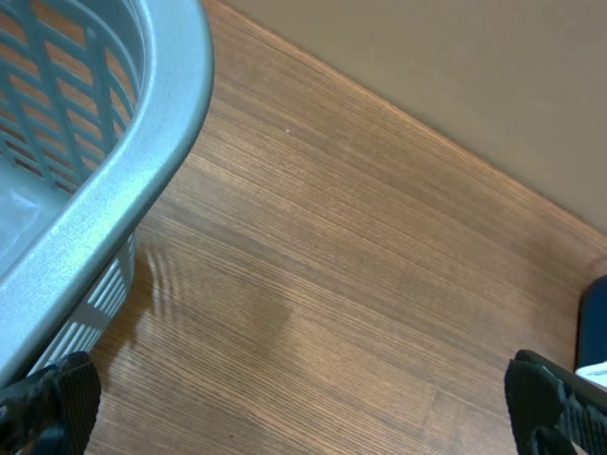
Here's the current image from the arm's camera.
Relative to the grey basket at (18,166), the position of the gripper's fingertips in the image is lower.
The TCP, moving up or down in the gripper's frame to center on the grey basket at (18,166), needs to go 30 mm down.
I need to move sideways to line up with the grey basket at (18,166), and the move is 239 mm to the left.
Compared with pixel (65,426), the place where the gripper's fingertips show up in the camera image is higher.
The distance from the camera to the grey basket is 339 mm.
